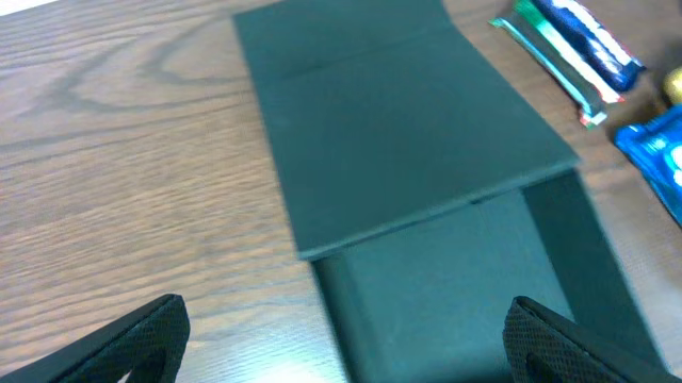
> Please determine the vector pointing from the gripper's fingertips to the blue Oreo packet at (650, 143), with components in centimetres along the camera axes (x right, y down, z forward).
(26.1, -7.5, 19.4)
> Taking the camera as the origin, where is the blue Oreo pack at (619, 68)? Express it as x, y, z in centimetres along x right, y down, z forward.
(25.0, -11.2, 30.9)
